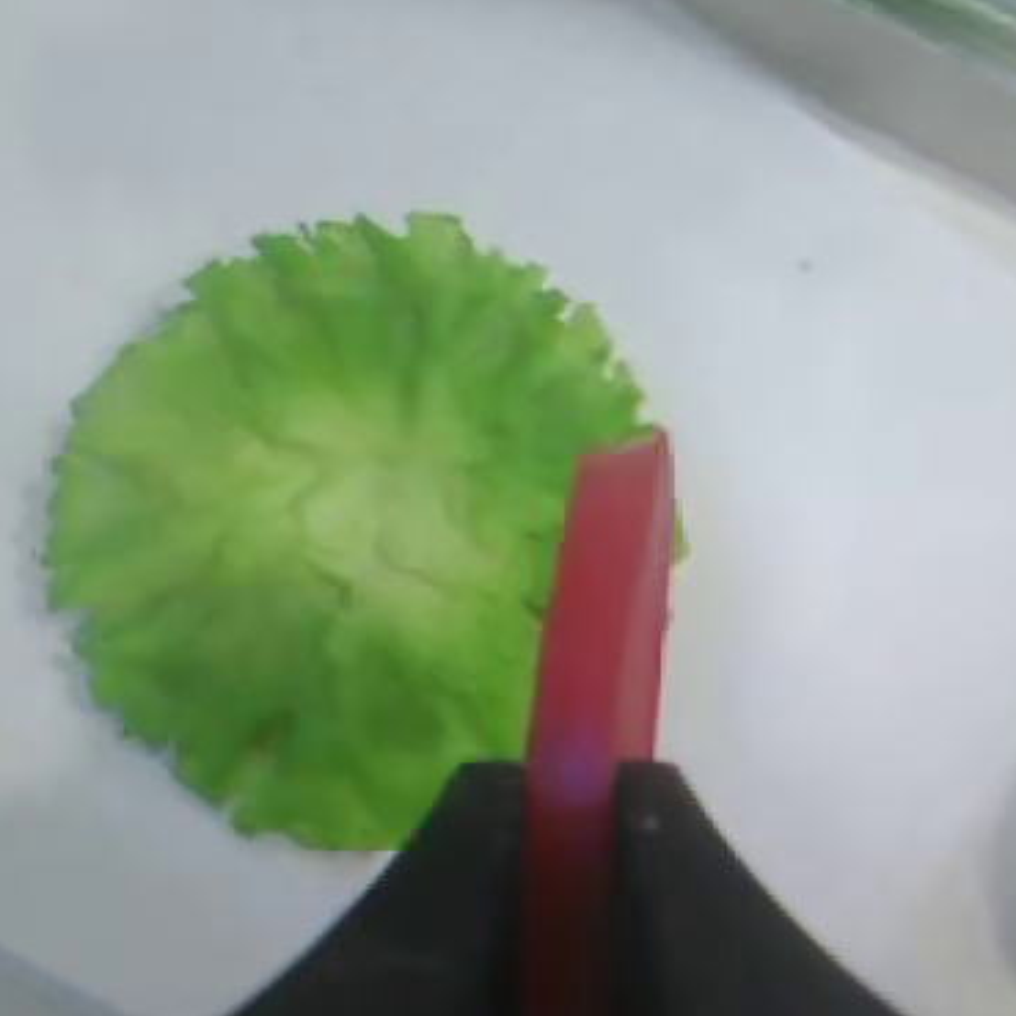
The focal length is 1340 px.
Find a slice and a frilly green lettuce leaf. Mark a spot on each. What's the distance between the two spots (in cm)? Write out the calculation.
Slice: pixel (598, 662), depth ≈ 11.5 cm
Frilly green lettuce leaf: pixel (329, 593), depth ≈ 24.9 cm
Offset across the image ≈ 4.8 cm
Depth offset = 24.9 − 11.5 = 13.4 cm
Distance = √(offset across the image² + depth offset²) = √(4.8² + 13.4²) = 14.2 cm
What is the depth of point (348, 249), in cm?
25.0
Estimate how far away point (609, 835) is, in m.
0.109
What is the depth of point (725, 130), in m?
0.281
